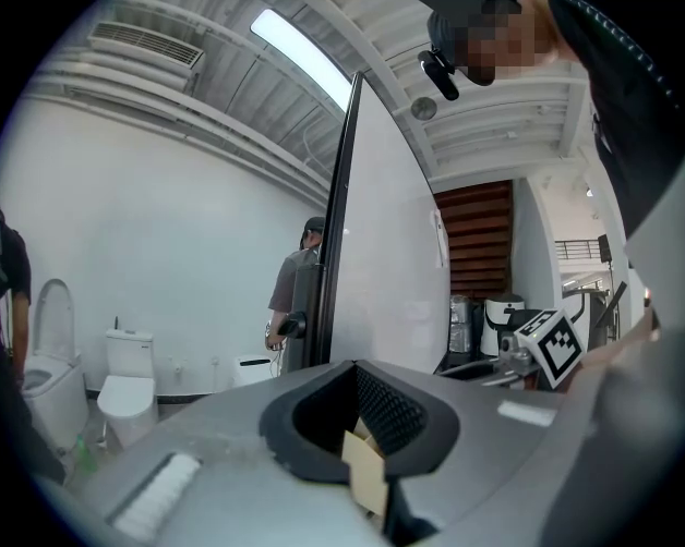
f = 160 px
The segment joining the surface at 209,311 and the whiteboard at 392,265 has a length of 1.89m.
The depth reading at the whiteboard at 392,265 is 0.29m.
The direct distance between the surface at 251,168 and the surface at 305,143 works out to 0.79m.
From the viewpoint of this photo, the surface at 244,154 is 1.61m away.
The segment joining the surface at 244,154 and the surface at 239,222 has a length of 0.89m.
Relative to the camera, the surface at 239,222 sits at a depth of 1.73m.
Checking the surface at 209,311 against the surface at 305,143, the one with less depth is the surface at 209,311.
